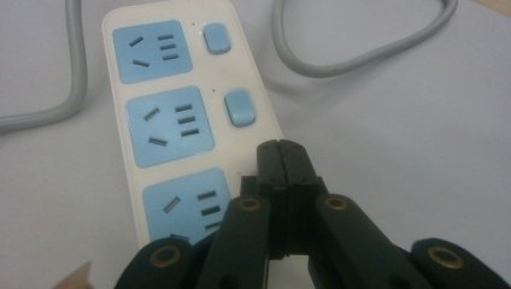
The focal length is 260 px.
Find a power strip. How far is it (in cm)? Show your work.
Position in the image: (194, 111)
Edges: (120, 132), (270, 105)
Apparent span = √((270 − 120)² + (132 − 105)²) = 152 px
Physical span ≈ 6.8 cm
Depth = focal length × physical span ÷ apparent span = 260 × 6.8 ÷ 152 = 11.6 cm
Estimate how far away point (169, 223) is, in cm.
10.2
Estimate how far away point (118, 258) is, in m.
0.122
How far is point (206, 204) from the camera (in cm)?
10.6
